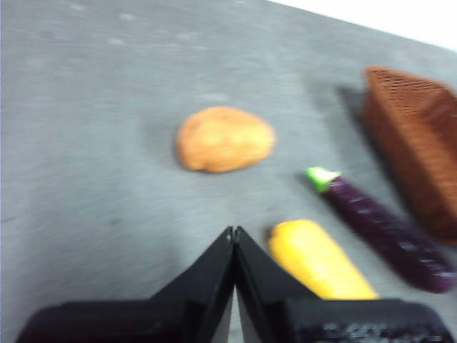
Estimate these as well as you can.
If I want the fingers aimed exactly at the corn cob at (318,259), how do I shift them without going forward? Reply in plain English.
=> Needs 68 millimeters to the right and 85 millimeters down to point at the corn cob at (318,259).
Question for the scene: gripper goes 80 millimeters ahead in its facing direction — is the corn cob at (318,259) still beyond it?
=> Yes.
